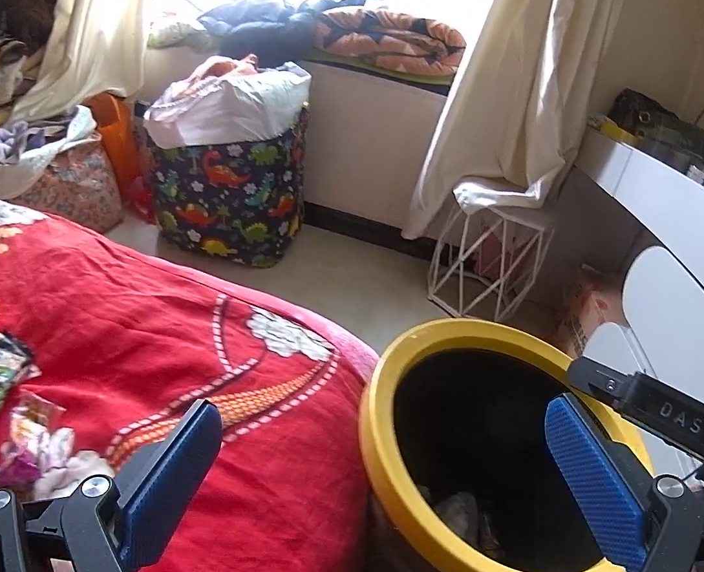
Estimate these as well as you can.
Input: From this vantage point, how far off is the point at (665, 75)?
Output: Around 96.4 cm.
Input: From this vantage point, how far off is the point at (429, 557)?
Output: Around 18.0 cm.
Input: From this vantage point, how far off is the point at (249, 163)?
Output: Around 104.8 cm.
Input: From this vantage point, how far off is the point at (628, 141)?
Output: Around 92.4 cm.
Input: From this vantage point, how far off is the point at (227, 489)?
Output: Around 20.6 cm.
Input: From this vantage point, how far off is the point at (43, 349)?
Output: Around 24.5 cm.
